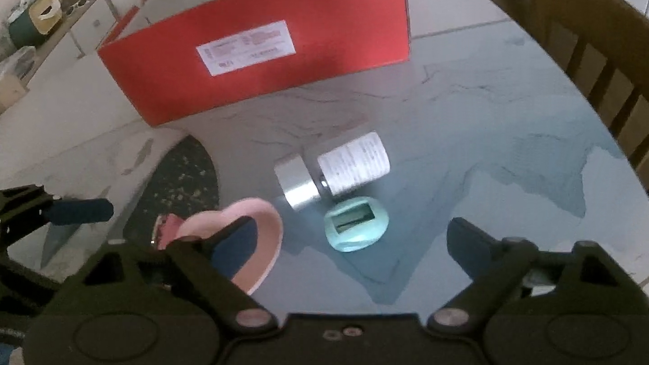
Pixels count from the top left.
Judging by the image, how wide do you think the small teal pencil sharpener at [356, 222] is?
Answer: About 37 mm
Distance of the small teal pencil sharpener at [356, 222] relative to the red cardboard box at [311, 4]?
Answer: About 159 mm
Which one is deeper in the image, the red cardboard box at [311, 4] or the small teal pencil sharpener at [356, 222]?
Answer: The red cardboard box
